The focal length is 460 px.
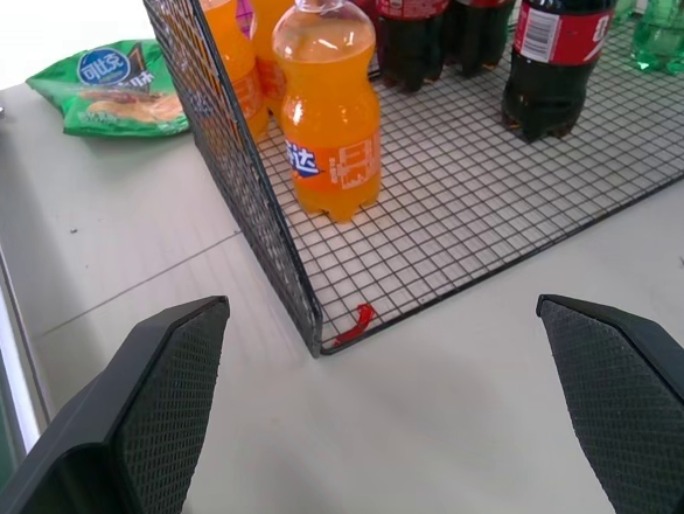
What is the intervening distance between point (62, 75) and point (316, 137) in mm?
346

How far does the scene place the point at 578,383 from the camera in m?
0.089

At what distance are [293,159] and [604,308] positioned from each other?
22.7 cm

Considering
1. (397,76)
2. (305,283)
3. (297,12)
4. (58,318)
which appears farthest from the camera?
(397,76)

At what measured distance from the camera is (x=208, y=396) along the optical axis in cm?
9.2

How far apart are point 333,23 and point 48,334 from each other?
24.8 centimetres

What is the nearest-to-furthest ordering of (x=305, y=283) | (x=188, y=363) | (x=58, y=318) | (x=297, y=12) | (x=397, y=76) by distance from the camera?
1. (x=188, y=363)
2. (x=305, y=283)
3. (x=297, y=12)
4. (x=58, y=318)
5. (x=397, y=76)

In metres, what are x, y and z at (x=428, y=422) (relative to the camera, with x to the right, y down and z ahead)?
(0.042, 0.080, 0.221)

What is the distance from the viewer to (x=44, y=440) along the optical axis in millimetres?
58

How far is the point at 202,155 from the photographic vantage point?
38.5 centimetres

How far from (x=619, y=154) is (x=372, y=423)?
278 mm

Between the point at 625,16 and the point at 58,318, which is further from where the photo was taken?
the point at 625,16

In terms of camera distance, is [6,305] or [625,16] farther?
[625,16]

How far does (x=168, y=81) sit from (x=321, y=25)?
0.851ft

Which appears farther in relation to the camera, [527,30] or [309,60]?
[527,30]

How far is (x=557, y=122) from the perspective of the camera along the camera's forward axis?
1.110 ft

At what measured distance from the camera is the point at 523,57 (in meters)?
0.317

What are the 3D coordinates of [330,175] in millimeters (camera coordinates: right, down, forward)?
(-7, -50, 286)

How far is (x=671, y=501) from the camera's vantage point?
0.062 m

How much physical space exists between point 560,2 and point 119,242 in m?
0.334

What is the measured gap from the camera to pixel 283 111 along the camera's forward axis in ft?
0.899

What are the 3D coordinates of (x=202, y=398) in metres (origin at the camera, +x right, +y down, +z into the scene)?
(-0.027, 0.027, 0.088)

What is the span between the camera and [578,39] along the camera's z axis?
11.49 inches
